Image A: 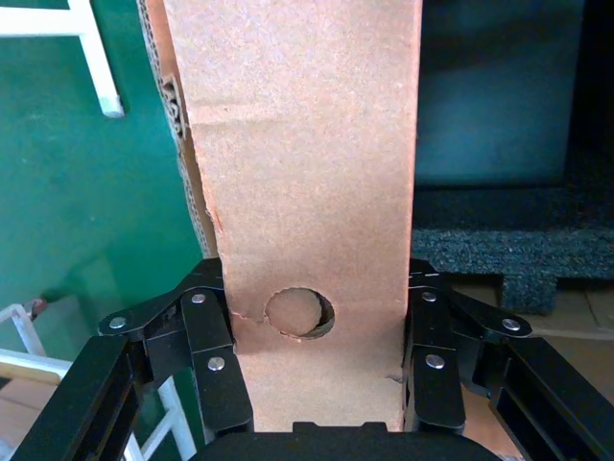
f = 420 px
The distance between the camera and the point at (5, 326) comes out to 144.6 centimeters.
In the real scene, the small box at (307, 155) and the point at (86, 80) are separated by 116.0 centimeters, point to point.
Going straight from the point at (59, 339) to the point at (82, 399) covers 191.8 centimeters.
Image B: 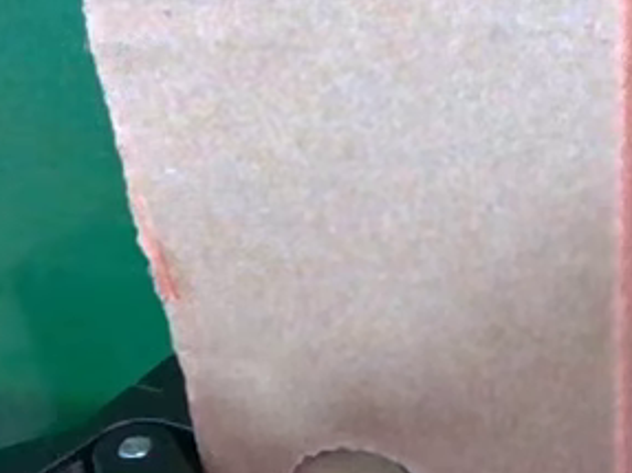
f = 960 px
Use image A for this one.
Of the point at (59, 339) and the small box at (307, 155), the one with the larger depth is the point at (59, 339).
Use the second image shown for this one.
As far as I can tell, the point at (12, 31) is 116.1 centimeters from the camera.
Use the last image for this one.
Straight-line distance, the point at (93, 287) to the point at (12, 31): 35.9 centimeters.
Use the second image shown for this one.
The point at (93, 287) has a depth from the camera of 133.9 centimeters.
